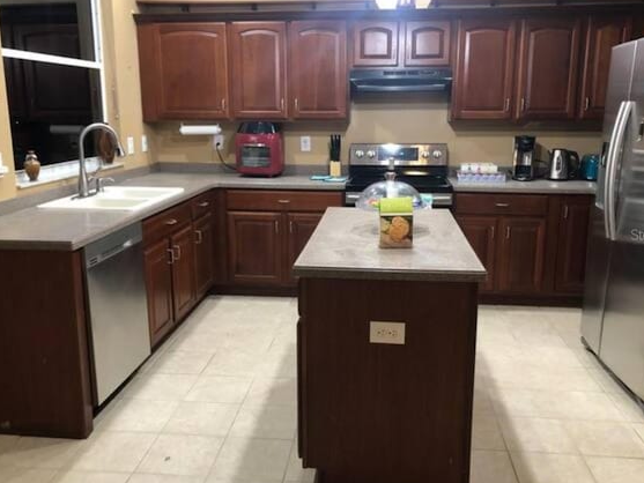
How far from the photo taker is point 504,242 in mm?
4122

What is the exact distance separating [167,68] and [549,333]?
11.0ft

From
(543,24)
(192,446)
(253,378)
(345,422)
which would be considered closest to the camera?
(345,422)

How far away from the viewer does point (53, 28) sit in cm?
358

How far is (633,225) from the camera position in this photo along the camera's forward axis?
9.17 ft

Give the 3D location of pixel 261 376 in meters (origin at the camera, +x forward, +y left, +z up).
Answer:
(3.16, 0.32, -0.73)

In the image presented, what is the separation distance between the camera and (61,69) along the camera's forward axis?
145 inches

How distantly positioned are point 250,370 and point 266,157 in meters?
1.86

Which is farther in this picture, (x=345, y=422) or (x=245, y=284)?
(x=245, y=284)

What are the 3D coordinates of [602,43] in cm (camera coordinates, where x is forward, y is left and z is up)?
(408, -198, 140)

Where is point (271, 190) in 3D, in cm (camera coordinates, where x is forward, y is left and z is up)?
(427, 37, 38)

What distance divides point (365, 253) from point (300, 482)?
93 cm

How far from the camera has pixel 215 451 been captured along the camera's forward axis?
2484 mm

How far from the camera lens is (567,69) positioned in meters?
4.15

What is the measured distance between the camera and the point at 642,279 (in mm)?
2747

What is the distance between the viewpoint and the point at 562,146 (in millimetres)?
4541

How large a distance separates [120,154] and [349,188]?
1623 mm

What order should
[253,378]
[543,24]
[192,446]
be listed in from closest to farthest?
[192,446] < [253,378] < [543,24]

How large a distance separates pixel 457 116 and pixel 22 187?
2.95 m

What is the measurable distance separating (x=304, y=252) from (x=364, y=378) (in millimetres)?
502

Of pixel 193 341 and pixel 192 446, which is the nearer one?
pixel 192 446

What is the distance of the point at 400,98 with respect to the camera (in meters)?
4.60
